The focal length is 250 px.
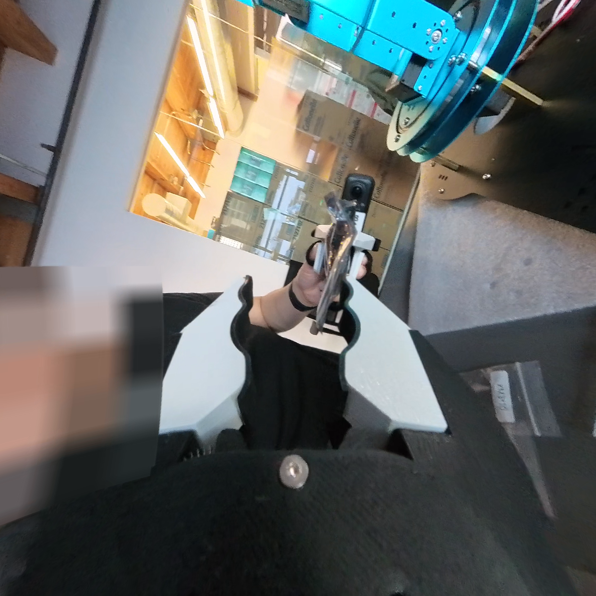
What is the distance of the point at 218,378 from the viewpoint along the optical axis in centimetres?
7.5

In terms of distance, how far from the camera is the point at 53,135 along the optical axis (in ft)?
6.21

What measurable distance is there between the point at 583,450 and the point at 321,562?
0.15 m

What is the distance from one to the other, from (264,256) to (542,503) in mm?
2373

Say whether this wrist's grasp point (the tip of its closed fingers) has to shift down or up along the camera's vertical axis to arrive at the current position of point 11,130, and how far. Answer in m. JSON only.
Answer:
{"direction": "up", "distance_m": 1.227}

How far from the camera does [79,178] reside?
1958 millimetres

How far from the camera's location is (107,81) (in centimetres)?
193.1

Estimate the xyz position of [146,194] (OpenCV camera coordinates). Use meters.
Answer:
(-1.423, -0.972, 2.356)

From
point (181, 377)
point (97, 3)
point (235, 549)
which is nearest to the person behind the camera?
point (235, 549)

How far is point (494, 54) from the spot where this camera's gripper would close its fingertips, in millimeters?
213

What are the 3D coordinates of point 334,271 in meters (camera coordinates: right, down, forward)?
(0.025, -0.018, 0.169)

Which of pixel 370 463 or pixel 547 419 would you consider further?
pixel 547 419

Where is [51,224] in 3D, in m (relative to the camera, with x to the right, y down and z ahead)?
(-1.931, -0.573, 1.961)

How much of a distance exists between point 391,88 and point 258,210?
88.24 inches

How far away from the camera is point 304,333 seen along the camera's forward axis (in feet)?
7.71

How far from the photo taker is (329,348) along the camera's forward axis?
2359mm

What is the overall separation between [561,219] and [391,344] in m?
0.15

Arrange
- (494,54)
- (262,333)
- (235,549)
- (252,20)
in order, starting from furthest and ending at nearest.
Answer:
(252,20)
(262,333)
(494,54)
(235,549)

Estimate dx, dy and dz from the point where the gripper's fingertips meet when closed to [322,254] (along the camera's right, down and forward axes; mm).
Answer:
(30, -38, 139)

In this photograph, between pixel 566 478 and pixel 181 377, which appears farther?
pixel 566 478

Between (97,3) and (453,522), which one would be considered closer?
(453,522)

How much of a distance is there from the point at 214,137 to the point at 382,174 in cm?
366.4

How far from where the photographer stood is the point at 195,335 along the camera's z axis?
0.09 meters

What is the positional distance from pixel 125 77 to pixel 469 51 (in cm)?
278.1

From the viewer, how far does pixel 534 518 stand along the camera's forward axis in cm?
4.8

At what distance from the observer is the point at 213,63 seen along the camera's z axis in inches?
141.28

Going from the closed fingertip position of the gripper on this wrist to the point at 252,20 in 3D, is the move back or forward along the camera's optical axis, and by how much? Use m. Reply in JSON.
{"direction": "forward", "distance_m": 3.511}
